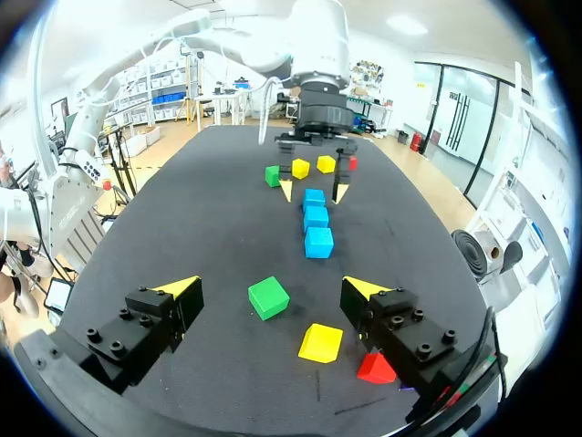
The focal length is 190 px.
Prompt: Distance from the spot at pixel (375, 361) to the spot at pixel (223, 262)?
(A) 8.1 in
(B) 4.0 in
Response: (A)

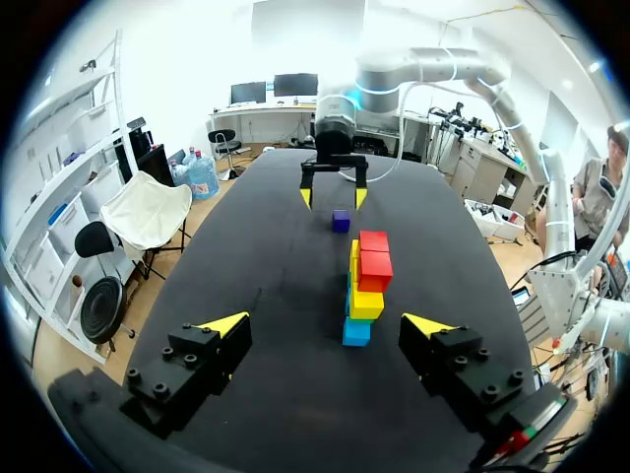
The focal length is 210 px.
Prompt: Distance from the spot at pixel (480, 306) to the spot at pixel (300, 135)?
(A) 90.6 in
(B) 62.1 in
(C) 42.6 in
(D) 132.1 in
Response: (D)

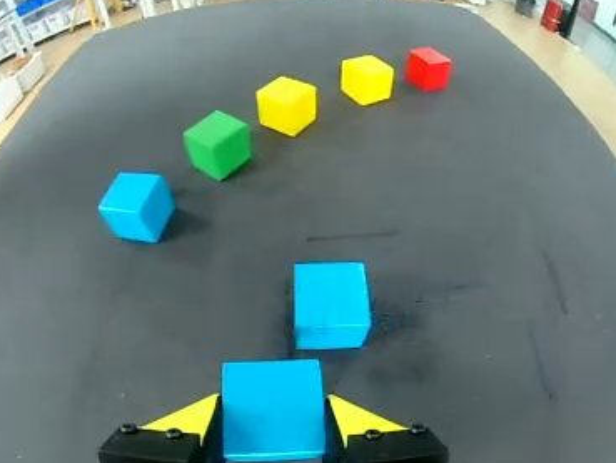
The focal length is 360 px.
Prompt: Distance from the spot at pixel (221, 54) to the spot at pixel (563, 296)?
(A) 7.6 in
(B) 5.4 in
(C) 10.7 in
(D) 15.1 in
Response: (D)

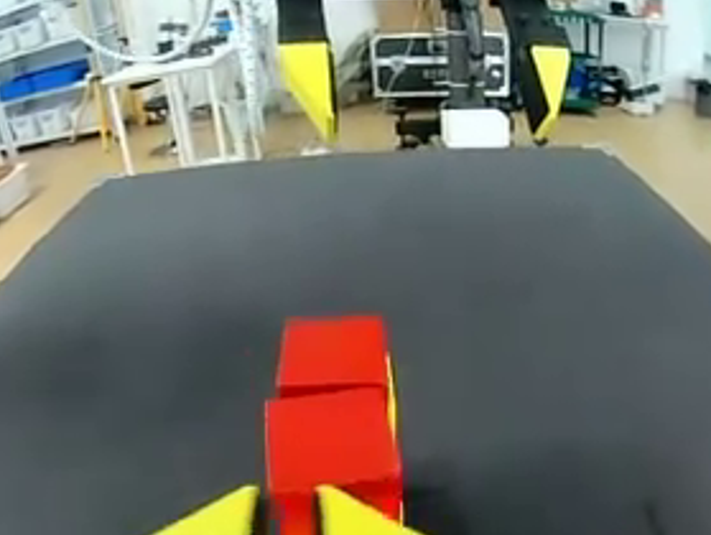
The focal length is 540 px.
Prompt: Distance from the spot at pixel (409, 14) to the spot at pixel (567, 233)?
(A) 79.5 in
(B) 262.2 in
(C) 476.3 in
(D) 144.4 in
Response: (D)

